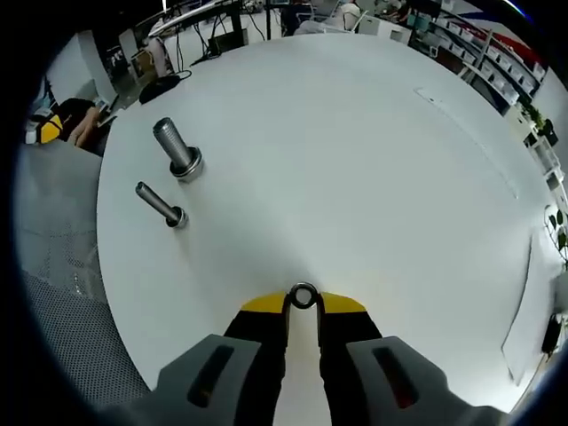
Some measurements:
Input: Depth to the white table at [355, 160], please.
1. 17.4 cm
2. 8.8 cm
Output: 1. 17.4 cm
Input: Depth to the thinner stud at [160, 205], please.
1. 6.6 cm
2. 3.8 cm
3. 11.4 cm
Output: 3. 11.4 cm
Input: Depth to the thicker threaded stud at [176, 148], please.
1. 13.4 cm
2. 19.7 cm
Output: 1. 13.4 cm
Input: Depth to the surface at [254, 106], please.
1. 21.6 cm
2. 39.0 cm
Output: 1. 21.6 cm
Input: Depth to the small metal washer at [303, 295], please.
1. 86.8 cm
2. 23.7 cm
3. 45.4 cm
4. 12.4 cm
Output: 4. 12.4 cm
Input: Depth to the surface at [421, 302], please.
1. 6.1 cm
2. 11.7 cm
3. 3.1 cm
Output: 2. 11.7 cm
